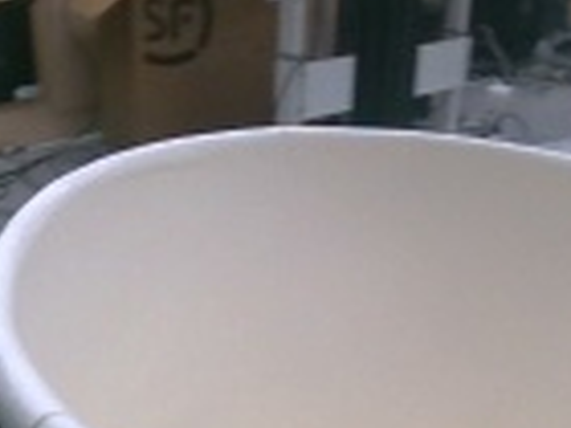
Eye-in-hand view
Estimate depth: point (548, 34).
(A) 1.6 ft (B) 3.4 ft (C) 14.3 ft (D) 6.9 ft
C
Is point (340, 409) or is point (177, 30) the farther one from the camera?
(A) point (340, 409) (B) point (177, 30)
B
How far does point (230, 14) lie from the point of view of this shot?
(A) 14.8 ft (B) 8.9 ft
B
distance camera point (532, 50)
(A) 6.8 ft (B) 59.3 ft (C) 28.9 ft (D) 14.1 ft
D
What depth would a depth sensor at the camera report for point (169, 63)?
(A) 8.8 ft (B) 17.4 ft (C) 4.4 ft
A
